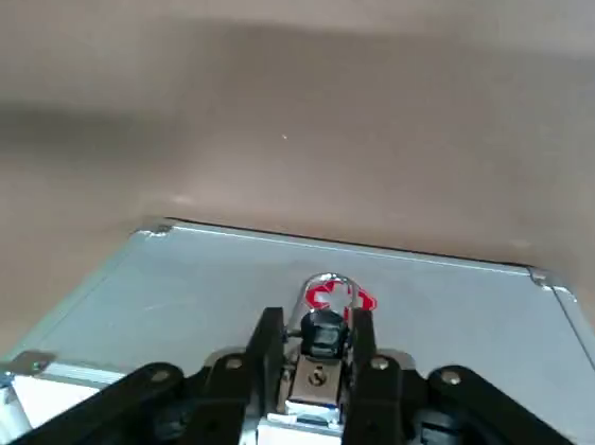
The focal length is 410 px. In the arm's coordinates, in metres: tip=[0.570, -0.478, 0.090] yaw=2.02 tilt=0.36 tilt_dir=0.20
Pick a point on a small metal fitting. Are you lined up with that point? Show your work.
Small metal fitting: pixel (318, 381)
Spot straight below the gripper: (319, 330)
Error right in the image ≈ 0.004 m
Error up in the image ≈ 0.000 m
Image right, in the arm's axes = (cos(yaw), sin(yaw)) = (cos(2.02), sin(2.02)) = (-0.434, 0.901)
Image up, in the arm's axes = (-sin(yaw), cos(yaw)) = (-0.901, -0.434)
Move = error right × image right + error up × image up = 0.004 × (-0.434, 0.901) + 0.000 × (-0.901, -0.434) = (-0.002, 0.004) m
Goal = tip + move = (0.570, -0.478) + (-0.002, 0.004) = (0.568, -0.474) m
Distance to move = √((-0.002)² + 0.004²) = 0.004 m
Lined up (within 0.02 m)? 0.004 < 0.02, so yes
